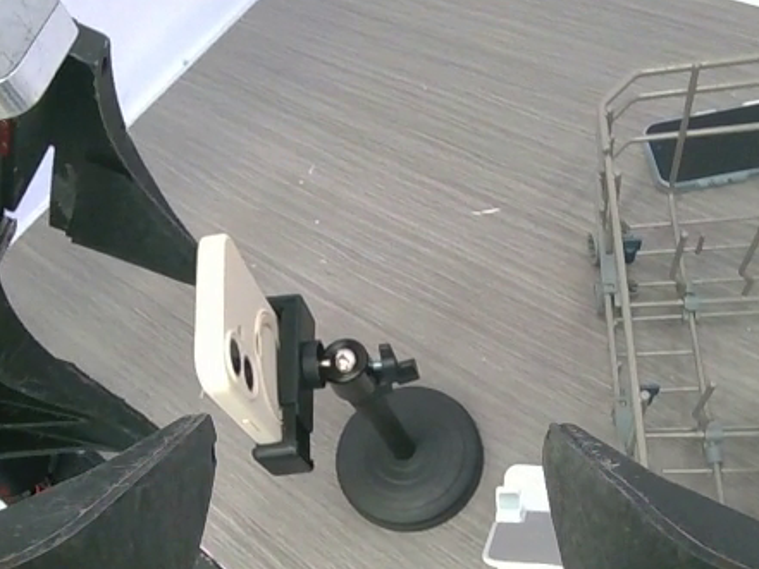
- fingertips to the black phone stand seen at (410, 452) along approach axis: 18.4cm.
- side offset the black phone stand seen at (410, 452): Right by 1.8cm.
